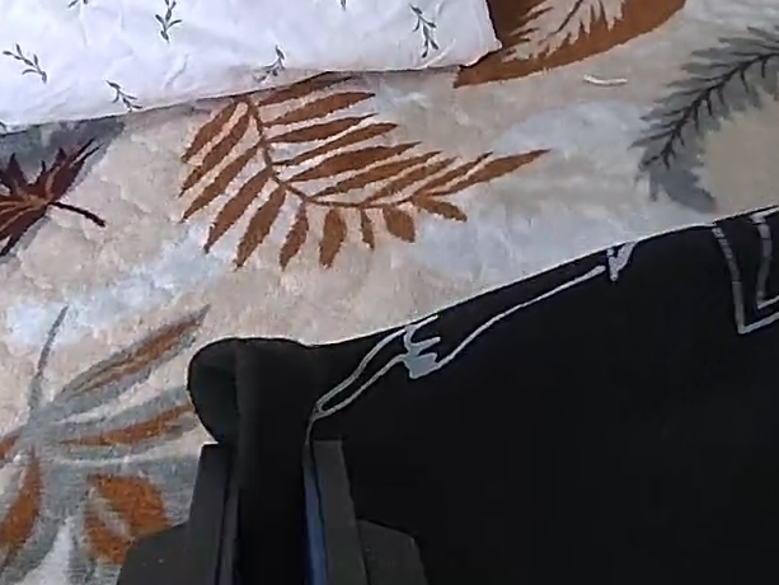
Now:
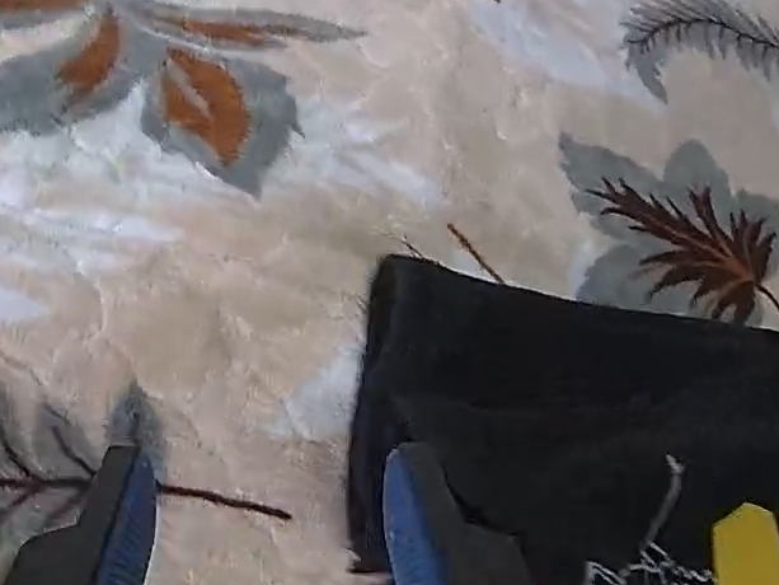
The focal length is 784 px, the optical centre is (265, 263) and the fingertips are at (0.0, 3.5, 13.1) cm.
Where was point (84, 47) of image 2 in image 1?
[13, 503]
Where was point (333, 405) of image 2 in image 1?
out of view
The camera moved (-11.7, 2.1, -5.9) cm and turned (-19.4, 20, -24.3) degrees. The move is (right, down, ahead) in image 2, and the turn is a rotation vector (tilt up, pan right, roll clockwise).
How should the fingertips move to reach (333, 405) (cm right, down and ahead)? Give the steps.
In image 1: out of view, so can't triangulate
Depth by eye ≈ 23.2 cm
Right of the camera = (x - centre x) · depth / focal length = (333 - 265) · 23.2 / 784 = 2.0 cm
Down from the camera = (y - centre y) · depth / focal length = (405 - 263) · 23.2 / 784 = 4.2 cm
Offset = (right, down, depth) - fingertips = (2.0, 4.2, 23.2) - (0.0, 3.5, 13.1) = (2.0, 0.7, 10.1) cm
If I closed now, would that point be between the fingertips? no
